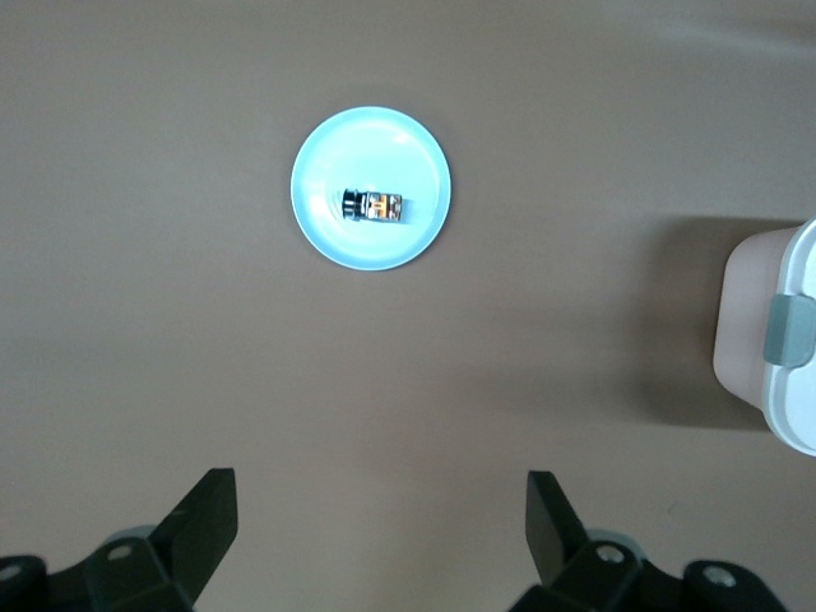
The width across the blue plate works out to 18.6 centimetres.
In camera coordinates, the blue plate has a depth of 57.8 centimetres.
